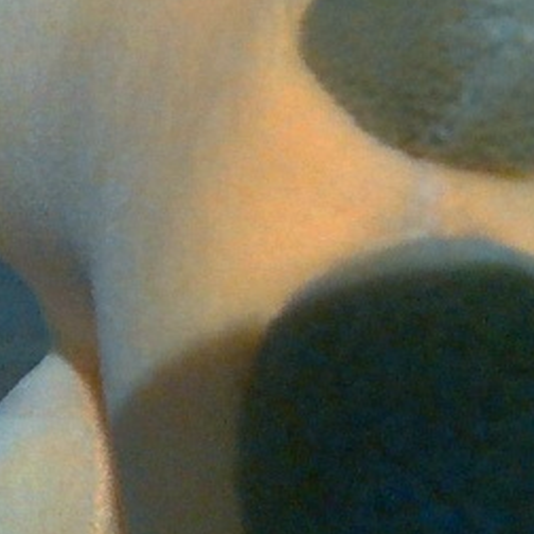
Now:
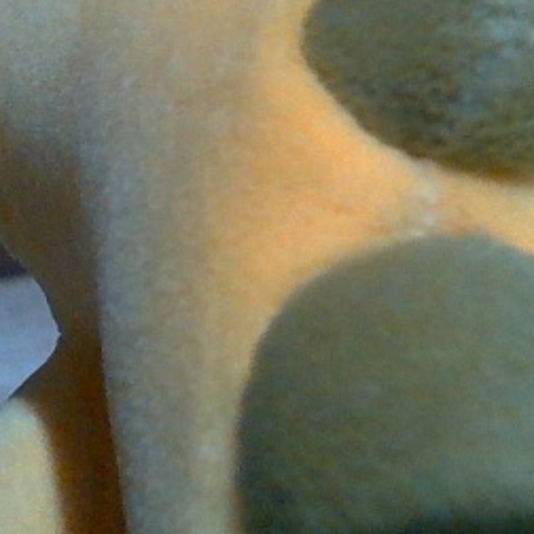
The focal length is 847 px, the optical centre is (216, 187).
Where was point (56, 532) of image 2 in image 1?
moved
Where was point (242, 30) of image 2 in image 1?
moved
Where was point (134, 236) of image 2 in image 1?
moved
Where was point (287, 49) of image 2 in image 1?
moved
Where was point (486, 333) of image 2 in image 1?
moved
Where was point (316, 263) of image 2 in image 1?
moved
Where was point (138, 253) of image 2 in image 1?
moved
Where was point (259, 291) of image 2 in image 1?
moved
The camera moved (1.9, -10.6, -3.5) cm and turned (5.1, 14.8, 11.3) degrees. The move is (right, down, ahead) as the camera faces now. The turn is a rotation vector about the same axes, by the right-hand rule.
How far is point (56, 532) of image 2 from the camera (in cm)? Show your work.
Same point in image 1: it moved, so can't triangulate
Depth ≈ 10.1 cm
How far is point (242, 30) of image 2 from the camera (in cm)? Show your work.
Same point in image 1: it moved, so can't triangulate
Depth ≈ 6.9 cm
